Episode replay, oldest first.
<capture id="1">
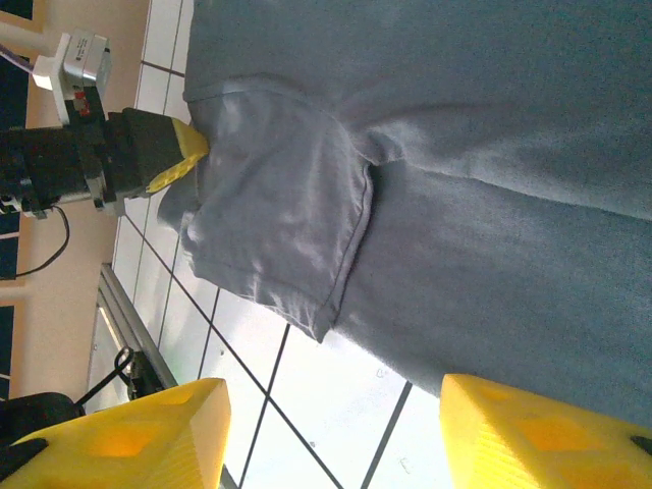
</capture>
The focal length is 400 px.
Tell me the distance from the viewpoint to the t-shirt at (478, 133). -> Roughly 16.5 centimeters.
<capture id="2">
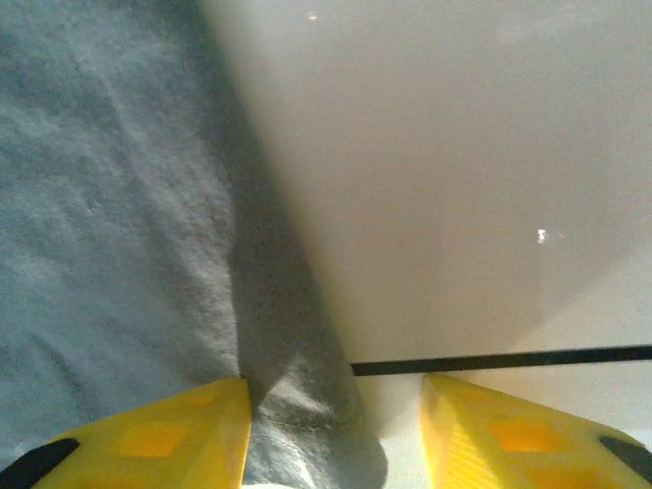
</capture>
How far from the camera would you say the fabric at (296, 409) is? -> Roughly 9.8 centimeters.
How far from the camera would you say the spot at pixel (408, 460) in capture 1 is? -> Roughly 20.8 centimeters.
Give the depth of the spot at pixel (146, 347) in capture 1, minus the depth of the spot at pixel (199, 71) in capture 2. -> 41.4 centimeters.
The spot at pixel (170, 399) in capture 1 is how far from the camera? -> Roughly 7.9 centimeters.
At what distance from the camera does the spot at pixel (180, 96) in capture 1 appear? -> Roughly 42.0 centimeters.
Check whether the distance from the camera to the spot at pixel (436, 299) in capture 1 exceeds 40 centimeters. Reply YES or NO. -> NO.
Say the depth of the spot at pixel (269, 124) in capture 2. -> Roughly 7.2 centimeters.
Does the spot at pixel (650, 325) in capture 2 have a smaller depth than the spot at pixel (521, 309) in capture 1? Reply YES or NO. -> YES.
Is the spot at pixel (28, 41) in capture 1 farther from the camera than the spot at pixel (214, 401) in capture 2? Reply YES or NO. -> YES.
